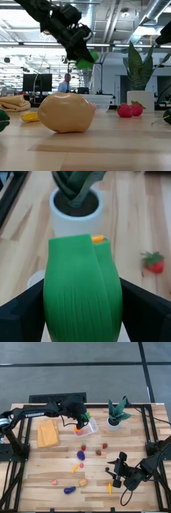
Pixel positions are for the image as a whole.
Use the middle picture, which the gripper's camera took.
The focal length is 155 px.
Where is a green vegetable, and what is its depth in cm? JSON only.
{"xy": [82, 289], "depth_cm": 7.4}
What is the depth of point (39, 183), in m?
0.392
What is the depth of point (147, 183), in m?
0.403
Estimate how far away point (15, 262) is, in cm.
29.1
